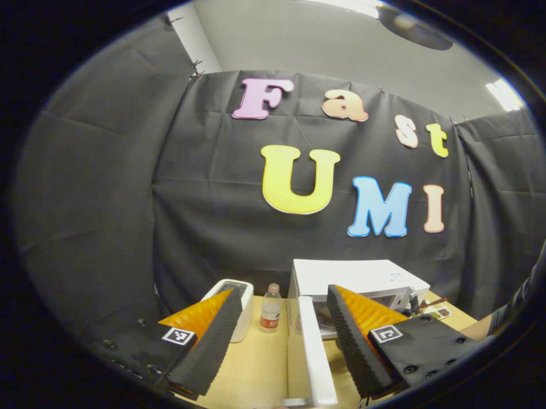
Query: What distance is the point at (340, 190) from the camera at? Report lengths in mm. Roughly is fine. Answer in a sentence.
Result: From the lens, the point at (340, 190) is about 788 millimeters away.
Query: Camera-to-point at (207, 284) range? Report lengths in mm. Roughly is fine. Answer in a sentence.
Result: The point at (207, 284) appears at a camera distance of 751 millimeters.
Query: Find the distance between the point at (148, 130) and the camera. Report lengths in mm. Roughly is fine. Answer in a sentence.
Result: Along the camera's viewing axis, the point at (148, 130) is 592 millimeters out.
Query: Find the real distance, not the image one, between the point at (405, 203) and the point at (158, 101). Report lengths in mm. Roughly is fine. Answer in a sentence.
Result: The Euclidean distance from the point at (405, 203) to the point at (158, 101) measures 1386 millimeters.
Query: How far into the scene is the point at (158, 101), counting from the camera? Report lengths in mm. Roughly is fine. Answer in a sentence.
Result: From the viewpoint of this photo, the point at (158, 101) is 606 millimeters away.
Query: What's the distance to the point at (251, 133) from the camera position? Report lengths in mm. Roughly is fine. Answer in a sentence.
Result: The depth of the point at (251, 133) is 787 millimeters.
Query: Is distance camera to the point at (335, 144) smaller than 400 millimeters? Return a boolean.
Result: False
Query: Camera distance of the point at (405, 203)? Report lengths in mm. Roughly is fine. Answer in a sentence.
Result: From where the picture was taken, the point at (405, 203) is about 778 millimeters away.
